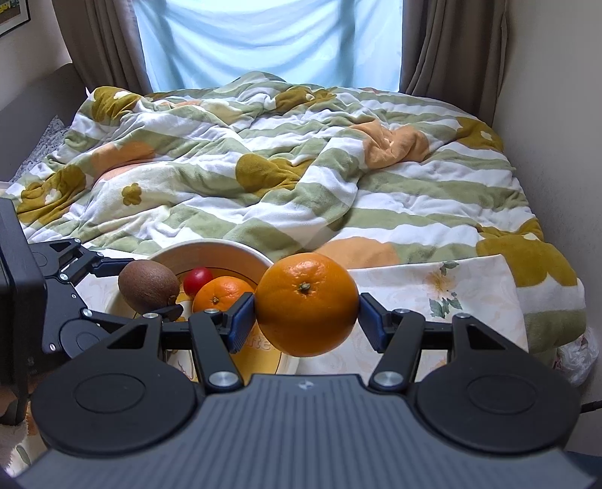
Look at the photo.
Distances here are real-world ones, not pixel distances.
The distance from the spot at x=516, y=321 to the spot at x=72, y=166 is 1.161 metres.
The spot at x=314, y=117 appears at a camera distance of 0.847 metres.
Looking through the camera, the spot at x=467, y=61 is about 0.874 metres away.
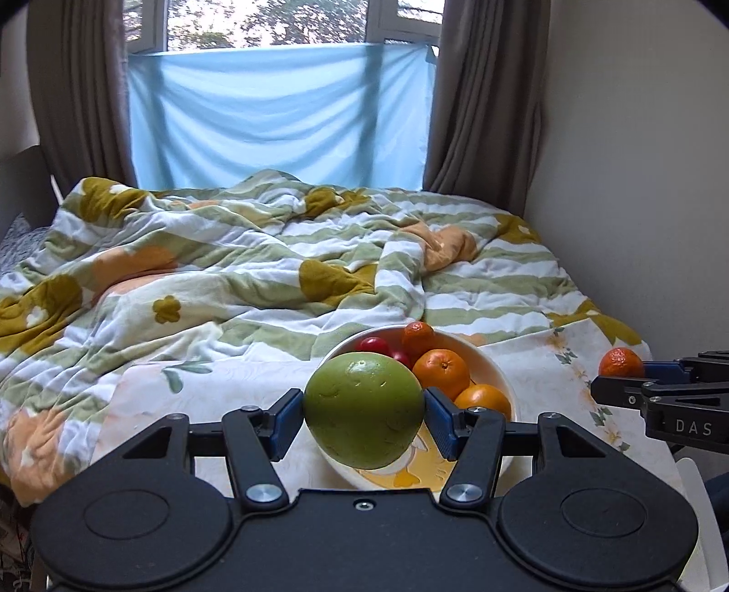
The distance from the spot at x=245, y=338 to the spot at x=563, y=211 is 1.124 metres.
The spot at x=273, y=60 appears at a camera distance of 1.022 metres.
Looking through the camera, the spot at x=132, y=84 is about 0.913 metres away.
